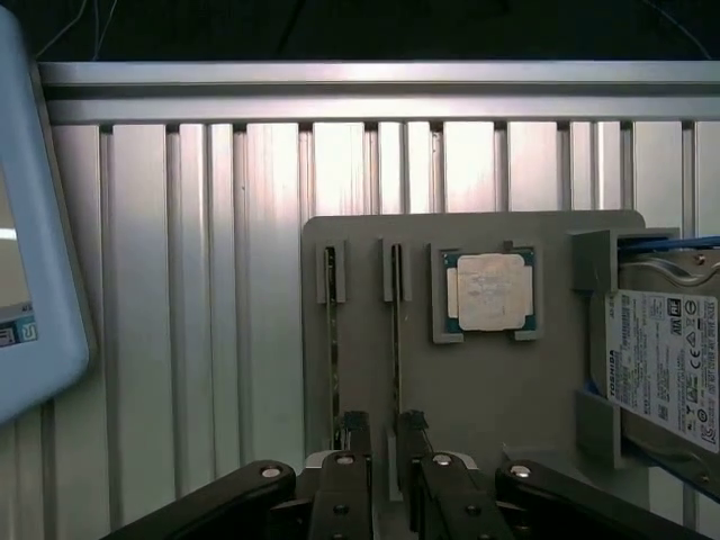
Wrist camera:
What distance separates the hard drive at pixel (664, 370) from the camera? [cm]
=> I'd estimate 19.8 cm.
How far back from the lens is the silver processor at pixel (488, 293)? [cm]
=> Roughly 25.0 cm.
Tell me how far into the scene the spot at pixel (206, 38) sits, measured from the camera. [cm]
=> 106.7 cm, roughly.
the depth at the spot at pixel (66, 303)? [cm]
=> It's roughly 23.2 cm from the lens.
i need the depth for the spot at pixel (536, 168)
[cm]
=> Approximately 27.2 cm.
